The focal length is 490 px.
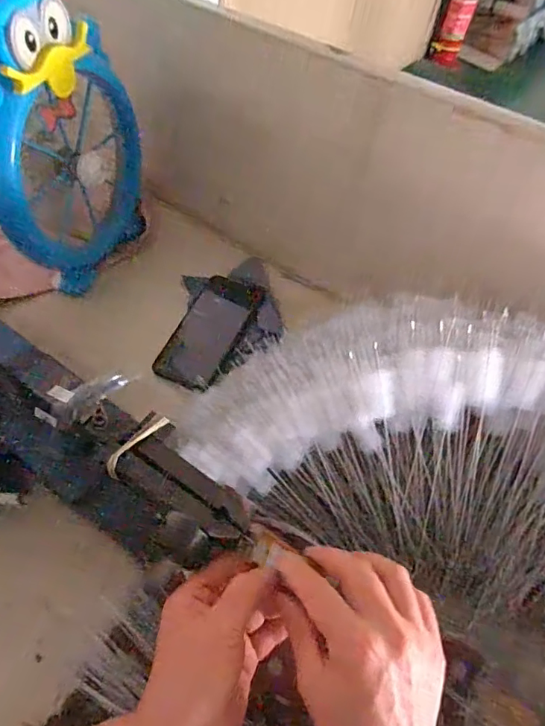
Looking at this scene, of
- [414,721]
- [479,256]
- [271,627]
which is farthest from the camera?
[479,256]

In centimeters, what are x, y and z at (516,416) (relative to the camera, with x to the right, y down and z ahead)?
(19.6, 4.6, 40.9)

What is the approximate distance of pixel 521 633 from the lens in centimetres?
43.0

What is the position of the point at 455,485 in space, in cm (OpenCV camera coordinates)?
(15.9, 10.9, 43.3)

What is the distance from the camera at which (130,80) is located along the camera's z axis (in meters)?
0.688

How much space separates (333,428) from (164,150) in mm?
530

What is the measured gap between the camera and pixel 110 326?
69.3 cm

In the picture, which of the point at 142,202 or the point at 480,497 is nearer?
the point at 480,497

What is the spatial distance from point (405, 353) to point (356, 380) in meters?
0.043

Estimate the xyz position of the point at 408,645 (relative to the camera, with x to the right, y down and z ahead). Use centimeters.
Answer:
(7.2, 15.2, 25.6)

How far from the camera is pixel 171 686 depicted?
267 mm

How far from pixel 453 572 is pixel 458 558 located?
1.4 centimetres

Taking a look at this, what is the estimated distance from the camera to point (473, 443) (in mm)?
422

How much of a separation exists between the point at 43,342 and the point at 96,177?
0.697 ft

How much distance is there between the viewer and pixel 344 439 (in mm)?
422

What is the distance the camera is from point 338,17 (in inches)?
90.08

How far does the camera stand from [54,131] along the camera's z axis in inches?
22.24

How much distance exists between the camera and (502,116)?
1.586 feet

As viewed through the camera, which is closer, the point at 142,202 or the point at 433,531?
the point at 433,531

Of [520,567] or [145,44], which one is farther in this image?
[145,44]

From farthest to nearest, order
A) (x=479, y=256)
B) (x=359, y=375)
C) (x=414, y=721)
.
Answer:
1. (x=479, y=256)
2. (x=359, y=375)
3. (x=414, y=721)

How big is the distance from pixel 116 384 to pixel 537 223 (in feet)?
1.376

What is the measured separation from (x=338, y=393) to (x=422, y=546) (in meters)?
0.170
